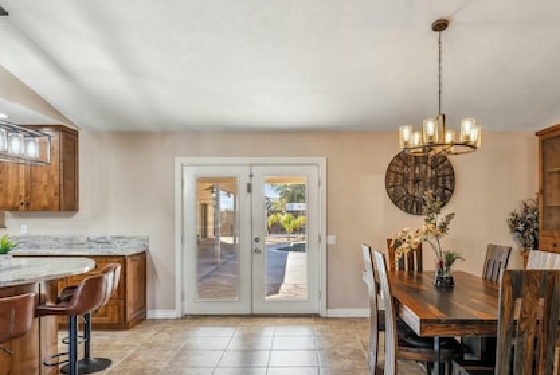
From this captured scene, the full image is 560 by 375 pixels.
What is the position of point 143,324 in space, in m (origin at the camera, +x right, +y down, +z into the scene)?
(-1.66, 1.68, 4.76)

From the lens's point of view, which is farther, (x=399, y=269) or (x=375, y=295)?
(x=399, y=269)

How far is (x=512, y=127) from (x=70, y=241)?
226 inches

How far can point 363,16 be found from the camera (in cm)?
299

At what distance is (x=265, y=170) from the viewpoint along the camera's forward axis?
5066 mm

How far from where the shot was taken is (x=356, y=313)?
4.88m

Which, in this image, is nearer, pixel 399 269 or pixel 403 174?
pixel 399 269

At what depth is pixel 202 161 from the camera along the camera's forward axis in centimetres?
509

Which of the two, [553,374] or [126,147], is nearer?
[553,374]

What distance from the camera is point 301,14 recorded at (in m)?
2.99

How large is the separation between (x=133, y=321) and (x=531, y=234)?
4896 mm

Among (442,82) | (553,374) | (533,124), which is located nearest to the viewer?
(553,374)

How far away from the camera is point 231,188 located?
511 centimetres

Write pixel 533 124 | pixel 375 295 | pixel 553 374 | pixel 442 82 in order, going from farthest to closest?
pixel 533 124
pixel 442 82
pixel 375 295
pixel 553 374

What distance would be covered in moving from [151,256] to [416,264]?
10.8 feet

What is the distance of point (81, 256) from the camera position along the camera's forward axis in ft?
15.1

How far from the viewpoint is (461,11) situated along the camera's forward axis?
9.51 feet

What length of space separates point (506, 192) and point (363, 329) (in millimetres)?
2542

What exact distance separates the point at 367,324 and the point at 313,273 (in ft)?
3.02

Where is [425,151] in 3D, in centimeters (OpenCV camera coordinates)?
(119, -29, 314)

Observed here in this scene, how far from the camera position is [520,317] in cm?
175

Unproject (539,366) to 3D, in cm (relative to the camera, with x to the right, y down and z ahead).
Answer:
(126, 87, 178)

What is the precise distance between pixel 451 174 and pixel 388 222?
1.01m
